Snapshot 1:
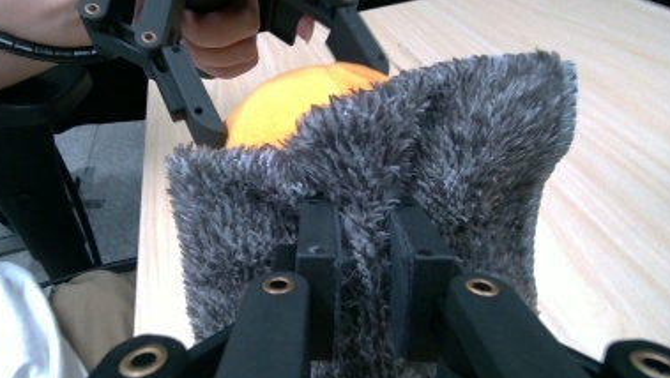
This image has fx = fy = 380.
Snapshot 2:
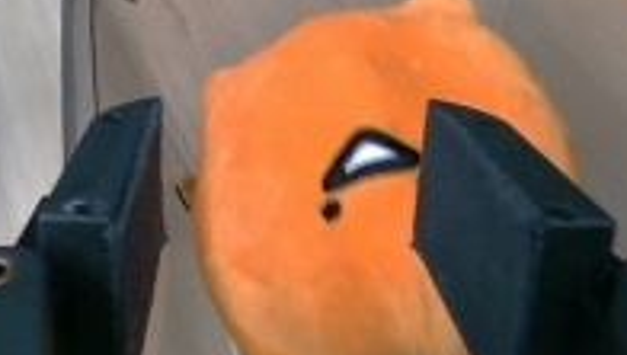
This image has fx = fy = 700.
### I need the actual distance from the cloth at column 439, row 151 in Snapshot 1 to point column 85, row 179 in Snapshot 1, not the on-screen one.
Around 1.596 m.

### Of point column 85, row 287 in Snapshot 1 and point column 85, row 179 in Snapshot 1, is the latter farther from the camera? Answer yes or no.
Yes.

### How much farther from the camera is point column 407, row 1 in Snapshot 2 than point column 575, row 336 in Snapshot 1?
0.061 m.

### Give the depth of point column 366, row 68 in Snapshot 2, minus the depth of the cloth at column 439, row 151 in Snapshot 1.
0.106 m.

